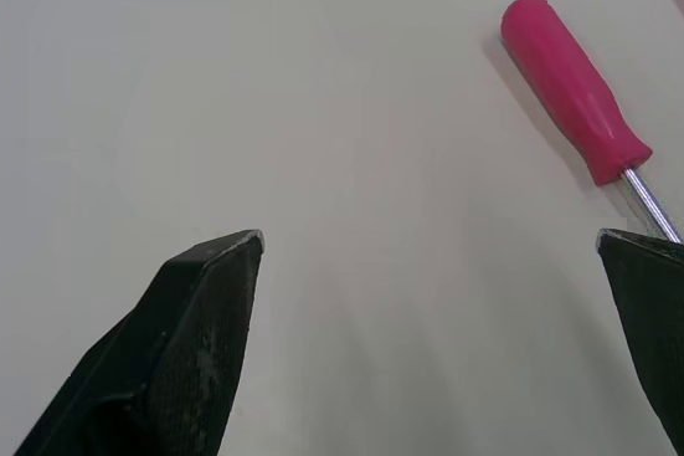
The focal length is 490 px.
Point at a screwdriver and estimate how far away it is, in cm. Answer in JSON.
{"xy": [564, 78], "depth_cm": 19.0}
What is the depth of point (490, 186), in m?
0.19
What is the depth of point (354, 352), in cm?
15.8
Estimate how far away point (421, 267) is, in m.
0.17
